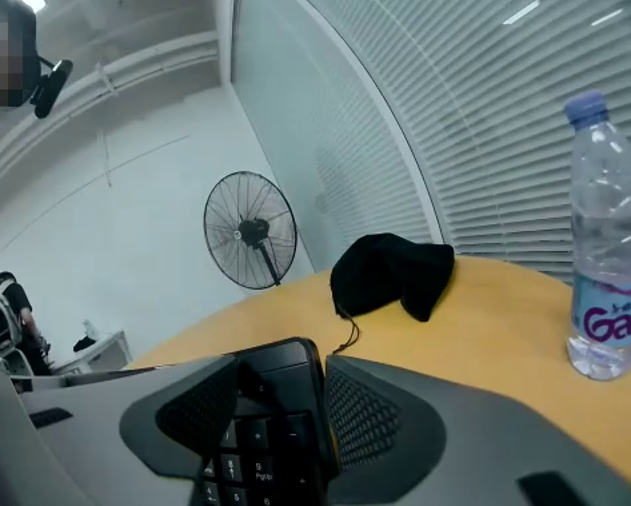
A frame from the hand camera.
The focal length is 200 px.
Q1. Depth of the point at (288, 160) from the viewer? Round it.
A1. The point at (288, 160) sits about 118 centimetres away.

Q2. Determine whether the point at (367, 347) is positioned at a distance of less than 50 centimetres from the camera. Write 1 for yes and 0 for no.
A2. 1

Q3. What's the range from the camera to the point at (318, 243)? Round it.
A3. About 133 centimetres.

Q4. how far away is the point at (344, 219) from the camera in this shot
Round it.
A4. 93 centimetres or so.

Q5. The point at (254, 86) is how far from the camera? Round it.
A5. I'd say 107 centimetres.

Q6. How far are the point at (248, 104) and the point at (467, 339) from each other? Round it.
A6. Close to 178 centimetres.

